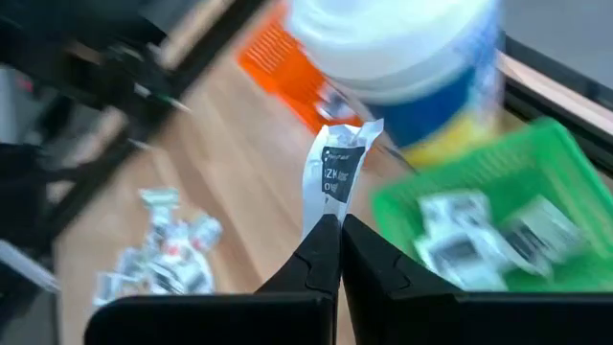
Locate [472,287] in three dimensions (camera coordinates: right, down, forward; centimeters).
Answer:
(13.3, 9.5, 25.3)

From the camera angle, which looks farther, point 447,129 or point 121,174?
point 121,174

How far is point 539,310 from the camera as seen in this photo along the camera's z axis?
0.034m

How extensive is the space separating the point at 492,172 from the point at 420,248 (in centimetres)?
9.2

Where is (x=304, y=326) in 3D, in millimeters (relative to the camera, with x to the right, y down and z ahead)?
(-1, 18, 35)

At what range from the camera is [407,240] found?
28.5 centimetres

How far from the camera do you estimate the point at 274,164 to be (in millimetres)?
418

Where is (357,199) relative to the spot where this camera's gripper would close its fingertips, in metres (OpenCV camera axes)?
(0.041, 0.013, 0.233)

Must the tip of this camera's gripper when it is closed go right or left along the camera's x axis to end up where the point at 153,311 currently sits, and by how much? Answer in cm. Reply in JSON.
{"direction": "left", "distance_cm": 2.8}

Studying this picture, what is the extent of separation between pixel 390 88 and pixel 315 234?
0.106 metres

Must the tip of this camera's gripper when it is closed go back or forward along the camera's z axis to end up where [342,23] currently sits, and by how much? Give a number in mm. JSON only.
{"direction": "forward", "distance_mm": 37}

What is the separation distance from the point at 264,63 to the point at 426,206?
31.3cm

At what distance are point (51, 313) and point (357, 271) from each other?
73.6cm

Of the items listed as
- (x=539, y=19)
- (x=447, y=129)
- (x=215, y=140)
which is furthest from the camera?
(x=539, y=19)

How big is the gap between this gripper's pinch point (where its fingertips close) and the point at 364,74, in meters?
0.084

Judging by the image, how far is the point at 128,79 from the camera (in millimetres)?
537

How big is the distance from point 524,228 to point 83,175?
27.33 inches

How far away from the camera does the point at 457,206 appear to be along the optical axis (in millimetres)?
276

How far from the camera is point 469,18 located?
13.7cm

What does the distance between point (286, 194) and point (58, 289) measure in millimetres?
527

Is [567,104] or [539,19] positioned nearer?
[567,104]

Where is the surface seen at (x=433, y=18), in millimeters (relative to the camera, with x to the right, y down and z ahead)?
(52, -65, 131)

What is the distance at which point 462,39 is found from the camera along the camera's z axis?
0.144 meters

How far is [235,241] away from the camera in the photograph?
40.9cm

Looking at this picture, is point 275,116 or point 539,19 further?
point 539,19

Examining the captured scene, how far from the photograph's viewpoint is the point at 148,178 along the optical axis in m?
0.552

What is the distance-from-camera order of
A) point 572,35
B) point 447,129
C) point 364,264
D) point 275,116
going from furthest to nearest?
1. point 572,35
2. point 275,116
3. point 447,129
4. point 364,264
